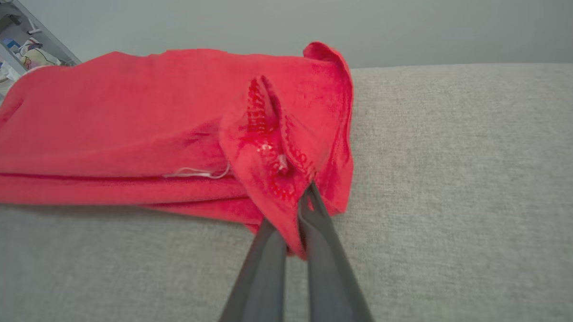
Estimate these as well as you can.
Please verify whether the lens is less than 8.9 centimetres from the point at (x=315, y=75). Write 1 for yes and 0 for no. 0
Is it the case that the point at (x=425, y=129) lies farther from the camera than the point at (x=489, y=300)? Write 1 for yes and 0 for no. 1
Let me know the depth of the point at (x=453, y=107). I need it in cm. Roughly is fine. About 17 centimetres from the camera.
